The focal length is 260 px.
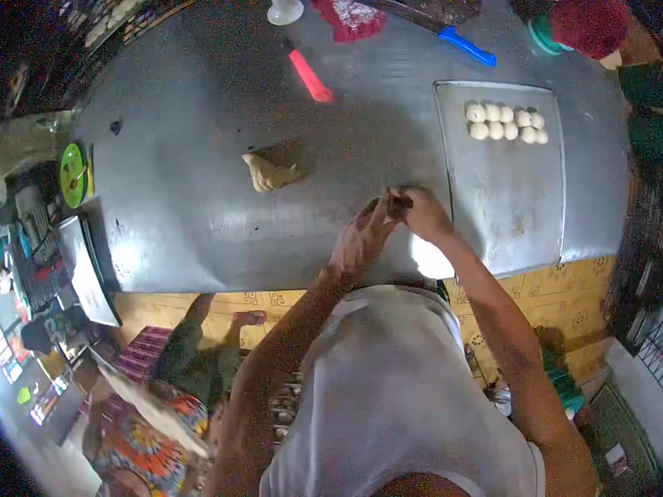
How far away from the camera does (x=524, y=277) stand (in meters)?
1.296

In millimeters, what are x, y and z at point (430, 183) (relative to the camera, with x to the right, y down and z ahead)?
(194, -129, 465)

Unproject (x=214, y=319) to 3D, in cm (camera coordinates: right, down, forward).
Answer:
(-84.6, 50.2, 163.4)

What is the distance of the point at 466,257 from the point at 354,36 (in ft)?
1.536

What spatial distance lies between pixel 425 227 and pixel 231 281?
0.472 meters

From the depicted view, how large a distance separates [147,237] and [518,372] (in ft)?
2.977

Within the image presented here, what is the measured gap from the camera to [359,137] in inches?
17.70

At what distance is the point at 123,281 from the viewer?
2.149 ft

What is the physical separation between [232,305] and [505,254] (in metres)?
1.616

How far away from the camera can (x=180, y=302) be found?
4.789 ft

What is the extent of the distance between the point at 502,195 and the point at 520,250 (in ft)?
0.472

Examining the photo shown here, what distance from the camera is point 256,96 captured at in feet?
1.422

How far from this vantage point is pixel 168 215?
55.2cm

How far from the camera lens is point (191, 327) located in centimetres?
104.2

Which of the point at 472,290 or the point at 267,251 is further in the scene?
the point at 267,251

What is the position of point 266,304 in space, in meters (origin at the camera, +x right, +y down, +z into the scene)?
(-0.405, 0.342, 1.510)

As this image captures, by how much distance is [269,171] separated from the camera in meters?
0.465

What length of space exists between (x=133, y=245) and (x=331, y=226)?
61.0 centimetres

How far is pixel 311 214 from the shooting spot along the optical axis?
50.9cm
